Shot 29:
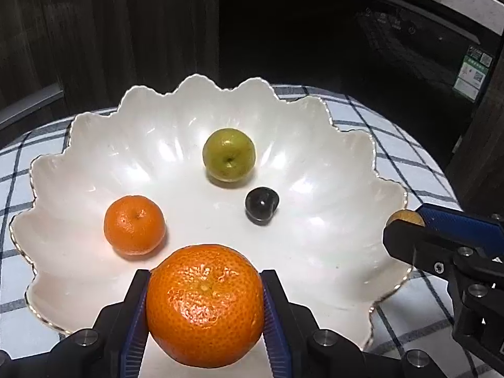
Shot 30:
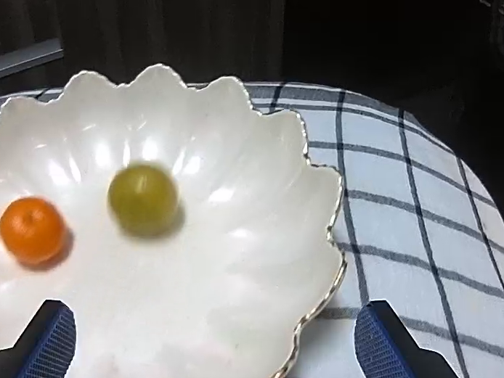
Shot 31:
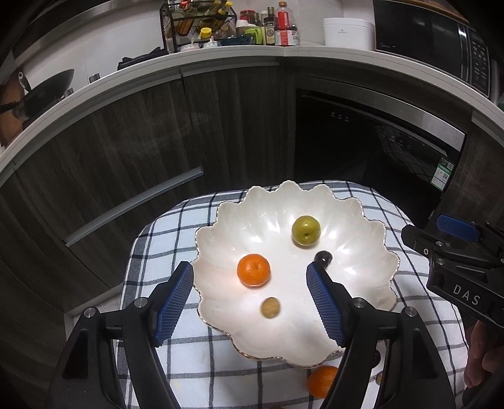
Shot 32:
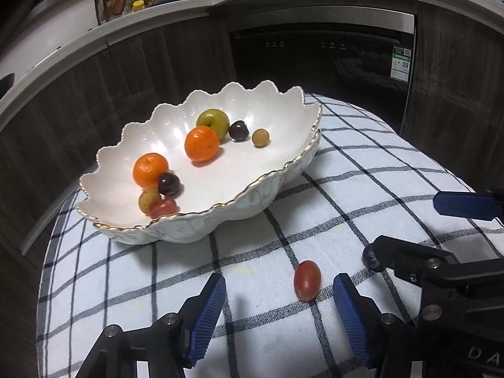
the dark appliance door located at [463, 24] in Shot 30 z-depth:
44.2 cm
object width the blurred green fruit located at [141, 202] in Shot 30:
4.7 cm
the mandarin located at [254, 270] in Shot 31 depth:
24.8 cm
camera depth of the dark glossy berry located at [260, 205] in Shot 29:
25.0 cm
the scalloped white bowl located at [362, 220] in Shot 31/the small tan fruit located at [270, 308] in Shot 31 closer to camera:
The small tan fruit
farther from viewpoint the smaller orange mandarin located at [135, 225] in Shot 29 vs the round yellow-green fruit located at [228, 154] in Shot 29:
The round yellow-green fruit
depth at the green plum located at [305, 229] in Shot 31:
28.4 cm
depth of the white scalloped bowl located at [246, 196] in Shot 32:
12.6 cm
